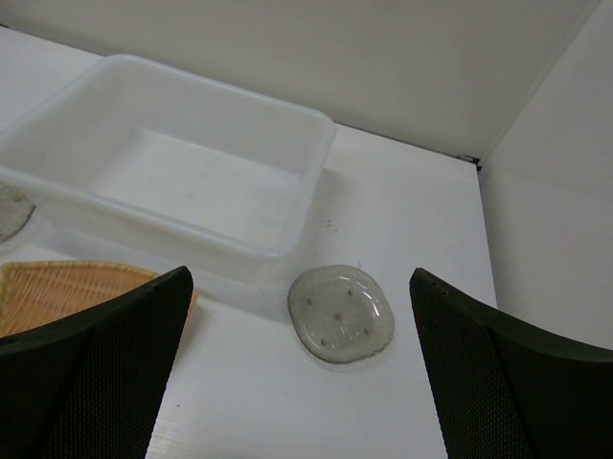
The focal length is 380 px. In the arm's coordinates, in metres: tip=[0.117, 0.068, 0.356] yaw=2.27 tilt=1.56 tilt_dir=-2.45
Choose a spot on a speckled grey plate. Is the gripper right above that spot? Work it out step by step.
Speckled grey plate: at (341, 315)
Spot straight below the gripper: (249, 441)
Offset right in the picture ~ 0.111 m
Offset up in the picture ~ 0.163 m
Picture right, in the arm's axes = (cos(yaw), sin(yaw)) = (cos(2.27), sin(2.27)) = (-0.644, 0.765)
Picture up, in the arm's axes = (-sin(yaw), cos(yaw)) = (-0.765, -0.644)
Move = offset right * picture right + offset up * picture up = 0.111 * (-0.644, 0.765) + 0.163 * (-0.765, -0.644) = (-0.196, -0.020) m
Goal = tip + move = (0.117, 0.068) + (-0.196, -0.020) = (-0.079, 0.048) m
Distance to move = sqrt((-0.196)**2 + (-0.020)**2) = 0.197 m
Lined up (within 0.02 m)? 0.197 >= 0.02, so no
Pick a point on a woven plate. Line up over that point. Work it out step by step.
Woven plate: at (41, 292)
Spot straight below the gripper: (249, 441)
Offset right in the picture ~ -0.269 m
Offset up in the picture ~ 0.145 m
Picture right, in the arm's axes = (cos(yaw), sin(yaw)) = (cos(2.27), sin(2.27)) = (-0.644, 0.765)
Picture up, in the arm's axes = (-sin(yaw), cos(yaw)) = (-0.765, -0.644)
Move = offset right * picture right + offset up * picture up = -0.269 * (-0.644, 0.765) + 0.145 * (-0.765, -0.644) = (0.062, -0.299) m
Goal = tip + move = (0.117, 0.068) + (0.062, -0.299) = (0.179, -0.231) m
Distance to move = sqrt(0.062**2 + (-0.299)**2) = 0.305 m
Lined up already (within 0.02 m)? 0.305 >= 0.02, so no
